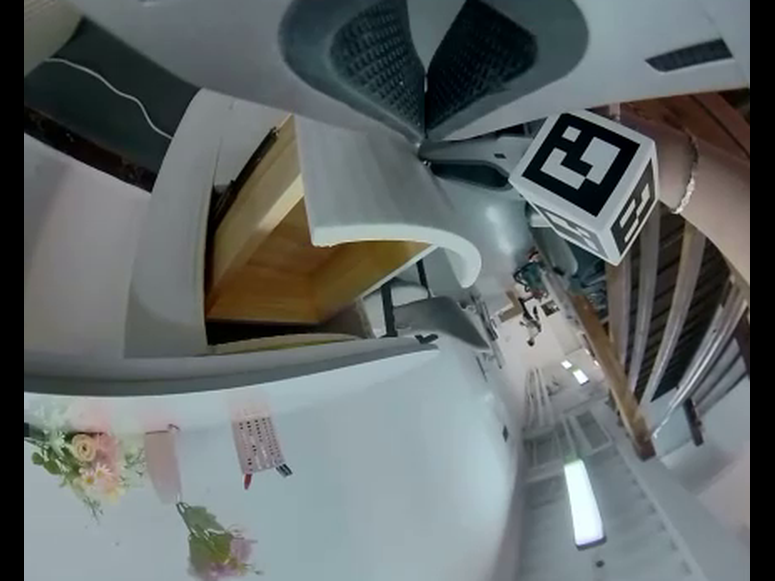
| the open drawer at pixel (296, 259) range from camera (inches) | 16.8 |
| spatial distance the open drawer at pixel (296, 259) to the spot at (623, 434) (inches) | 147.5 |
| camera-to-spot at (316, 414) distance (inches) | 34.1 |
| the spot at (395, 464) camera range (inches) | 41.1 |
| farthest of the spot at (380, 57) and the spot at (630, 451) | spot at (630, 451) |
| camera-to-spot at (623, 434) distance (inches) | 79.2 |
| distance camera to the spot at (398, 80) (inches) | 3.1 |
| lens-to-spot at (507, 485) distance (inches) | 77.3 |
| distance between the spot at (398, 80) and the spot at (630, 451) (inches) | 137.6 |
